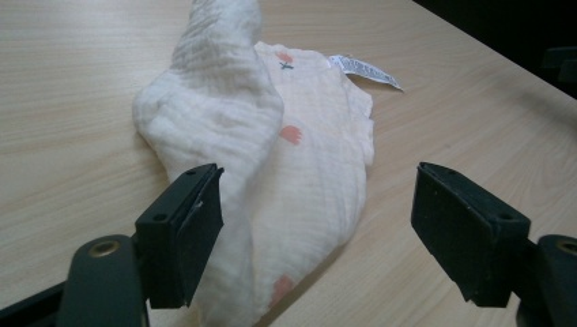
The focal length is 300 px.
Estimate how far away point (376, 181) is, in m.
0.205
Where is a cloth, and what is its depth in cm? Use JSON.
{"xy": [272, 169], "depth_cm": 15.9}
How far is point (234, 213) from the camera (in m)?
0.101
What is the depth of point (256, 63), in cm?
15.3
